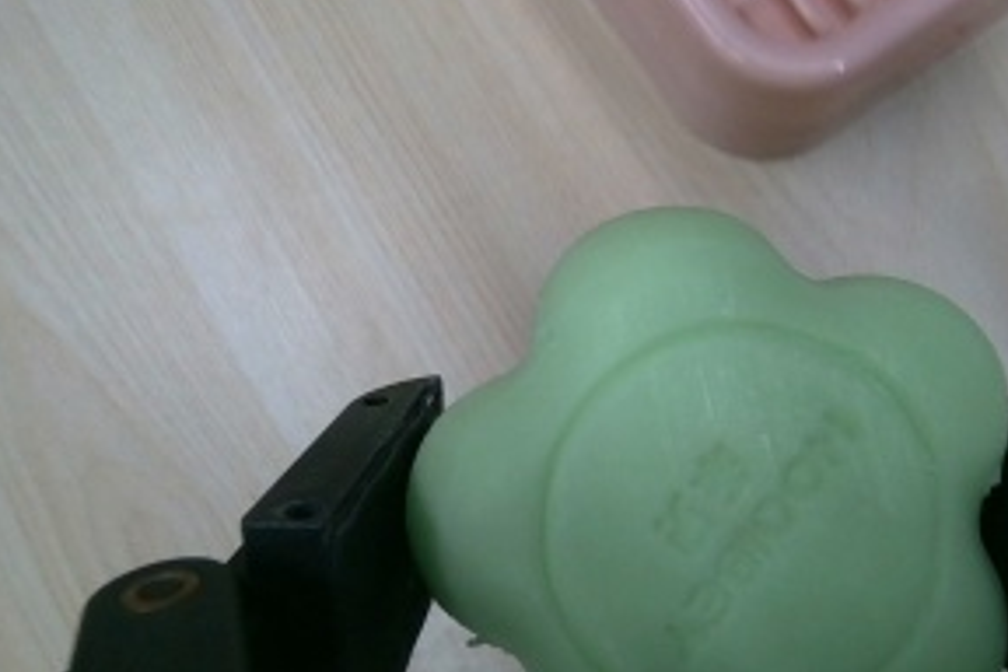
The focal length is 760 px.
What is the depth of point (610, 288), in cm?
7.2
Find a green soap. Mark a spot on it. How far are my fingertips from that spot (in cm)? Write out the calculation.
Where the fingertips would meet: at (670, 429), depth ≈ 11.2 cm
Green soap: at (712, 512), depth ≈ 6.8 cm
Forward = object depth − fingertip depth = 6.8 − 11.2 = -4.4 cm
Right of the fingertips ≈ 0.0 cm
Down from the fingertips ≈ 0.4 cm
Total distance = √(forward² + right² + down²) = √((-4.4)² + 0.0² + 0.4²) = 4.4 cm
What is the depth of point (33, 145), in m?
0.157
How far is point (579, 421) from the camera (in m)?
0.069
